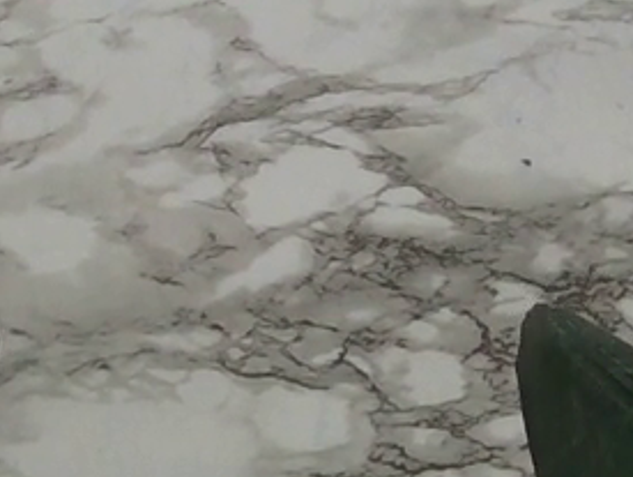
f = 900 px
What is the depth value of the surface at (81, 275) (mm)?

333 mm.

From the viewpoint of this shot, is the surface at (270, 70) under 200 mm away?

No.

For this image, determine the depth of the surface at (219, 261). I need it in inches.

13.2 in.

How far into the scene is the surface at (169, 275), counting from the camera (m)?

0.332 m.

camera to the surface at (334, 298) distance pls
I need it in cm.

32.4 cm.

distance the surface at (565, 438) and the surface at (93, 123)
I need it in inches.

11.9 in.

